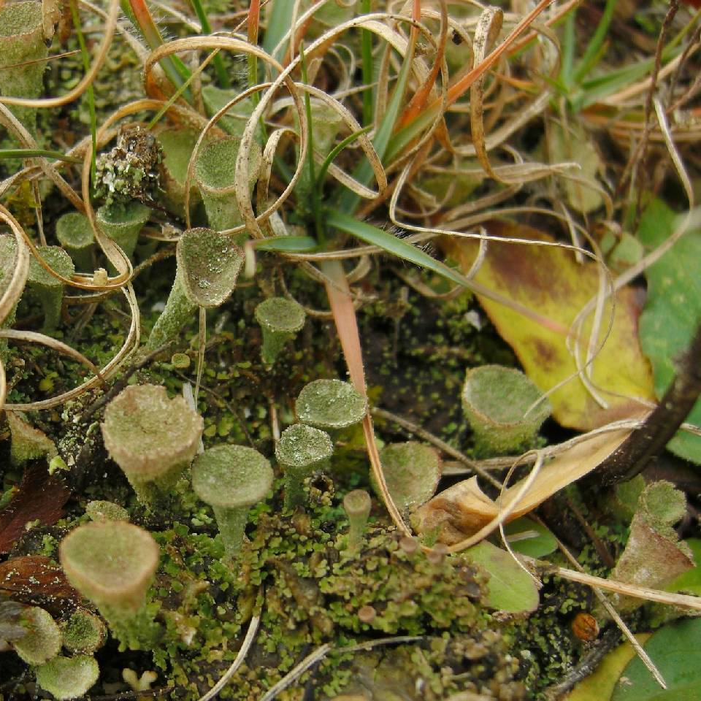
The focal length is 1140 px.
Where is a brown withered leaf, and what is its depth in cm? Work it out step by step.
Pixel: (482, 509)
Edges: (419, 530), (629, 432)
Span in pixels = √((629 - 419)² + (530 - 432)²) = 232 px
Actual span ≈ 1.9 cm
Distance = focal length · actual span / span in pixels = 1140 · 1.9 / 232 = 9.3 cm
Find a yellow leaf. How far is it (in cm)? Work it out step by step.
Pixel: (561, 306)
Edges: (485, 225), (634, 416)
Span in pixels = √((634 - 485)² + (416 - 225)²) = 242 px
Actual span ≈ 2.3 cm
Distance = focal length · actual span / span in pixels = 1140 · 2.3 / 242 = 10.8 cm
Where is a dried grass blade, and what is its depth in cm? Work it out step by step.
Pixel: (355, 371)
Edges: (329, 260), (403, 531)
Span in pixels = √((403 - 329)² + (531 - 260)²) = 281 px
Actual span ≈ 2.5 cm
Distance = focal length · actual span / span in pixels = 1140 · 2.5 / 281 = 10.1 cm
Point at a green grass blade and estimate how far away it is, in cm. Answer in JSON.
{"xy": [4, 155], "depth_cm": 9.5}
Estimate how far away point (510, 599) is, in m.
0.087
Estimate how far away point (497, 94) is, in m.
0.117
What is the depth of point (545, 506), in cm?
9.6
